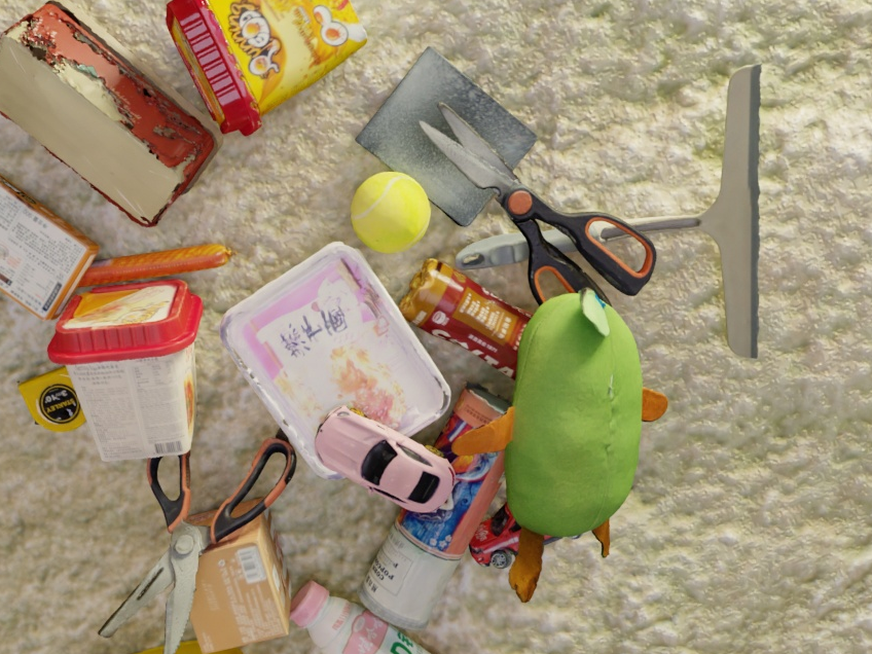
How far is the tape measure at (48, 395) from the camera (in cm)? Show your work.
Opposite edges: (42, 373), (65, 431)
True size across the view ≈ 5.4 cm
Size in the image = √((65 - 42)² + (431 - 373)²) = 62 px
Focal length ≈ 940 px
Distance from the camera = focal length × true size / size in the image = 940 × 5.4 / 62 = 81.9 cm
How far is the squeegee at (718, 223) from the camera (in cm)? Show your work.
Opposite edges: (456, 258), (759, 256)
True size across the view ≈ 25.3 cm
Size in the image = √((759 - 456)² + (258 - 256)²) = 303 px
Distance from the camera = focal length × true size / size in the image = 940 × 25.3 / 303 = 78.5 cm
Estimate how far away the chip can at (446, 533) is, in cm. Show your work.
Opposite edges: (501, 399), (386, 622)
True size across the view ≈ 22.0 cm
Size in the image = √((501 - 386)² + (622 - 399)²) = 251 px
Distance from the camera = focal length × true size / size in the image = 940 × 22.0 / 251 = 82.4 cm
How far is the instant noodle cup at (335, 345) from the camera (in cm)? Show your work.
Opposite edges: (298, 264), (412, 437)
True size across the view ≈ 17.6 cm
Size in the image = √((412 - 298)² + (437 - 264)²) = 207 px
Distance from the camera = focal length × true size / size in the image = 940 × 17.6 / 207 = 79.9 cm
